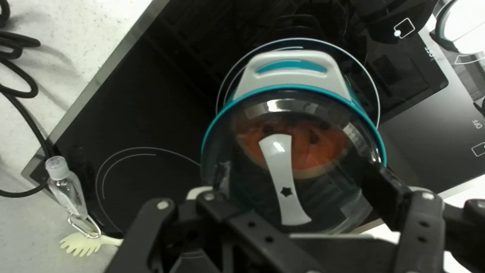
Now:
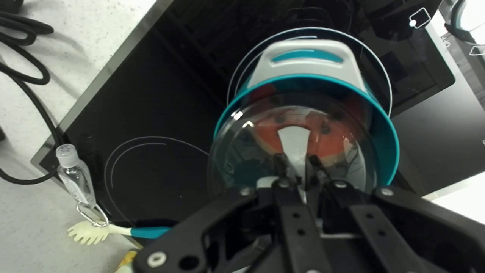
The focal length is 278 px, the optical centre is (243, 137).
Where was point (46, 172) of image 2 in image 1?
[37, 184]
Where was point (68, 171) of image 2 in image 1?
[58, 183]
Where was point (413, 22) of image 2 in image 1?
[398, 32]
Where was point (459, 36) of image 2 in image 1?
[443, 45]
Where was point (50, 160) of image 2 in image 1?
[40, 171]
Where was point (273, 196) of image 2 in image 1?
on the gripper
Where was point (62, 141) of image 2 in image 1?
[52, 153]
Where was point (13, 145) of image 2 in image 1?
[3, 157]
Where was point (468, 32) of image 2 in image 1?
[451, 41]
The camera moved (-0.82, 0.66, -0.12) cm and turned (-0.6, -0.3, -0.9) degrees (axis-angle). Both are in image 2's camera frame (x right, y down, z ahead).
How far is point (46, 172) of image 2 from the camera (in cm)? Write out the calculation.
Match in image 1: (37, 184)
Lens distortion: small
With the camera's turn undone = (37, 184) rotated by (0.6, 0.3, 0.9) degrees = (39, 178)
Shift in x = 39 − 46 = -7 px, too small to triangulate
Depth by eye ≈ 36.1 cm
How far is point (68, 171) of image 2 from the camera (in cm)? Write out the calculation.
Match in image 1: (58, 183)
Lens distortion: small
With the camera's turn undone = (58, 183) rotated by (0.6, 0.3, 0.9) degrees = (60, 177)
Shift in x = 60 − 68 = -8 px, too small to triangulate
Depth by eye ≈ 31.7 cm
